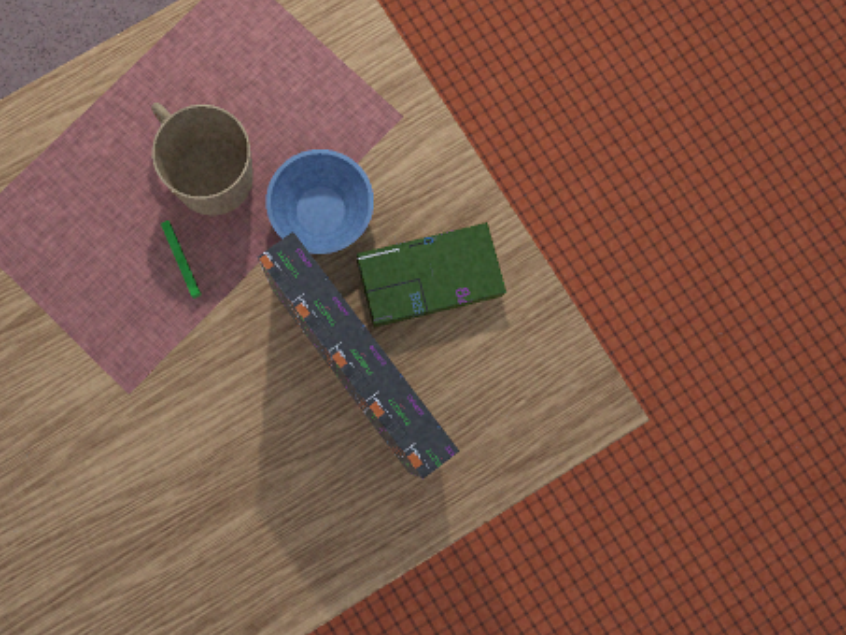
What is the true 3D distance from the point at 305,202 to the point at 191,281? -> 14.6 centimeters.
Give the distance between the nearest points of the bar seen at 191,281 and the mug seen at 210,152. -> 2.4 centimeters.
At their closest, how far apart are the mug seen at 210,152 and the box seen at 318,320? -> 8.9 centimeters.
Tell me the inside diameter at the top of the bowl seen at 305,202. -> 10.1 centimeters.
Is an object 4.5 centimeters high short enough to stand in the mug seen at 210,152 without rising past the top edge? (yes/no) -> Yes.
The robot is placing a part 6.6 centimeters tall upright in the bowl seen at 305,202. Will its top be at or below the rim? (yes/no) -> No.
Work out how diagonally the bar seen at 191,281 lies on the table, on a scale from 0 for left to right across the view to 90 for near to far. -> 65 deg.
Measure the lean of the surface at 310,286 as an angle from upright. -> 90 deg.
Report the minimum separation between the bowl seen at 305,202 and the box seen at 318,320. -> 1.1 centimeters.
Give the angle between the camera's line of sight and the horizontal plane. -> 80 deg.
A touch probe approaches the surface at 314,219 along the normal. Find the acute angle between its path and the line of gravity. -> 1 deg.
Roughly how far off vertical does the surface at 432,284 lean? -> 90 deg.
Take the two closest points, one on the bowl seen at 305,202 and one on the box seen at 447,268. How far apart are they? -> 1.3 centimeters.
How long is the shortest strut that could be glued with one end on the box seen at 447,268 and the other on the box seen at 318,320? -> 2.3 centimeters.
